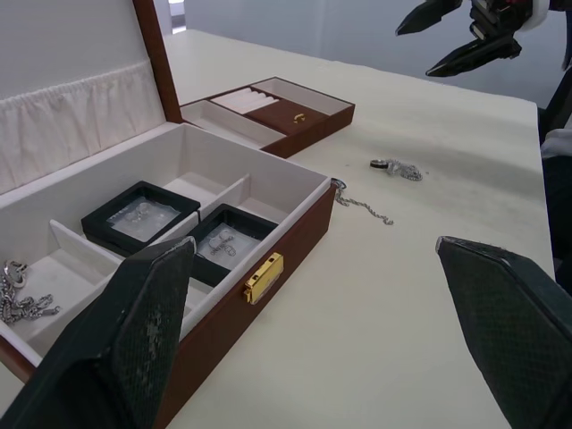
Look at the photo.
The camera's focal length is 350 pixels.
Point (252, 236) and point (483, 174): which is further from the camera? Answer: point (483, 174)
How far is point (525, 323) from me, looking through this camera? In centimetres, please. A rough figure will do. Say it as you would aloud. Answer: seven centimetres
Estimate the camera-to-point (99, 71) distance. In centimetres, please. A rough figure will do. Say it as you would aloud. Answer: twenty-nine centimetres
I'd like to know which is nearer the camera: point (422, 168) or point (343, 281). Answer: point (343, 281)
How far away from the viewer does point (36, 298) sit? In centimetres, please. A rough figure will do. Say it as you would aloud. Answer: twenty-four centimetres
